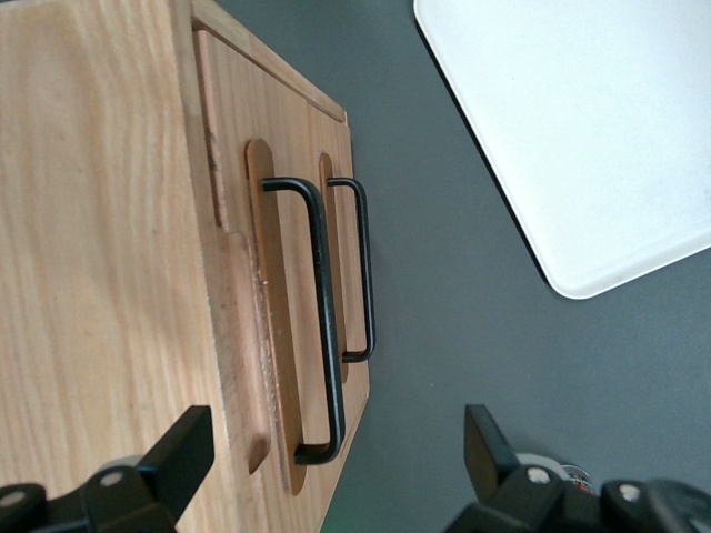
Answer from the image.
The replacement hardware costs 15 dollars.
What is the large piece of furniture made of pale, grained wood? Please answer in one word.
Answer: Cabinet
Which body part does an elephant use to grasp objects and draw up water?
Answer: Its trunk
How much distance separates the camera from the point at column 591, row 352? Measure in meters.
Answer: around 0.481 metres
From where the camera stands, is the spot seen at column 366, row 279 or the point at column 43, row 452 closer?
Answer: the point at column 43, row 452
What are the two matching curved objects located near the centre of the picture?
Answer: Black handles
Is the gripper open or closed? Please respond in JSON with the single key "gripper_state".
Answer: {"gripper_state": "open"}
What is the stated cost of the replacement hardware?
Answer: 15 dollars
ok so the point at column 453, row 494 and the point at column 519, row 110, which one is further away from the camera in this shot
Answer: the point at column 453, row 494
